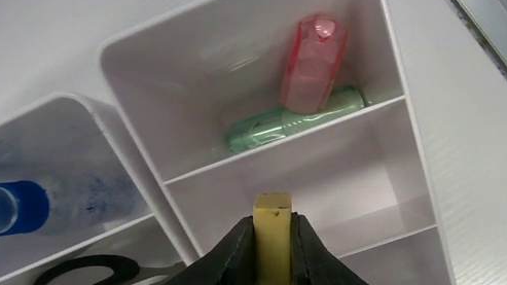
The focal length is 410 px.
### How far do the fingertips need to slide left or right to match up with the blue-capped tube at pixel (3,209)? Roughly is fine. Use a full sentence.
To be in line with the blue-capped tube at pixel (3,209), the fingertips should slide 4 in to the left.

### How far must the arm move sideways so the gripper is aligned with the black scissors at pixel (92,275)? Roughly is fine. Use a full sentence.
The side-to-side move that centers the gripper on the black scissors at pixel (92,275) is 4 in to the left.

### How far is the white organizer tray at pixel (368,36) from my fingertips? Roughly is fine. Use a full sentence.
From the end effector fingertips to the white organizer tray at pixel (368,36) it is 3 in.

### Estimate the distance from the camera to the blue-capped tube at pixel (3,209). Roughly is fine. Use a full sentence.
The distance from the camera to the blue-capped tube at pixel (3,209) is 6 in.

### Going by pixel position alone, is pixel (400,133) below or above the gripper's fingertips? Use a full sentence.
Pixel (400,133) appears above the gripper's fingertips in the picture.

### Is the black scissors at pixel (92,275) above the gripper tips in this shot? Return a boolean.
False.

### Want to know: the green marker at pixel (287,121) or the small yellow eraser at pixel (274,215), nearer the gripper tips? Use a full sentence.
The jaws are nearer to one of the green marker at pixel (287,121) and the small yellow eraser at pixel (274,215), namely the small yellow eraser.

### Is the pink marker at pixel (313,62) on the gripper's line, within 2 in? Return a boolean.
True

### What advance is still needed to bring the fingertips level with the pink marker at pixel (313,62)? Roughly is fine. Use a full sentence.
The forward distance from the fingertips along the tool axis to the pink marker at pixel (313,62) is 3 in.

